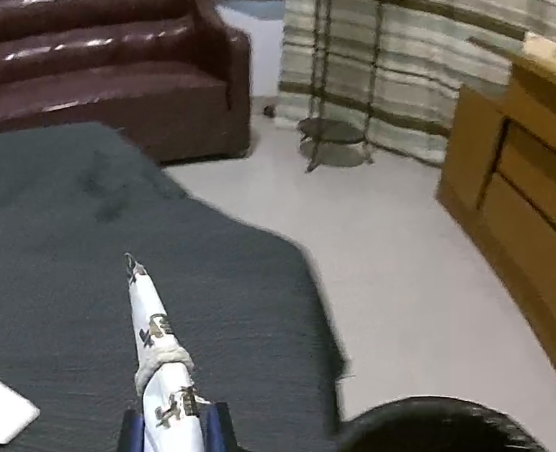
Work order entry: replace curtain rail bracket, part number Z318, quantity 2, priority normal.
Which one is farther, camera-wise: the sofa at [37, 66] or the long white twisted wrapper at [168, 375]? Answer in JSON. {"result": "sofa"}
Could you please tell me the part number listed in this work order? Part number Z318
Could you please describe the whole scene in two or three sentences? The photo shows an indoor room with a leather-look sofa at the back, a striped curtain, a slim metal stand and a wooden piece of furniture on the right. In the foreground is a dark, flat surface with a long white pointed item with dark markings, tied with a pale cord. A white object is partly visible at the left edge, and a dark rounded shape is at the bottom right.
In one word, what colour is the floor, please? Grey
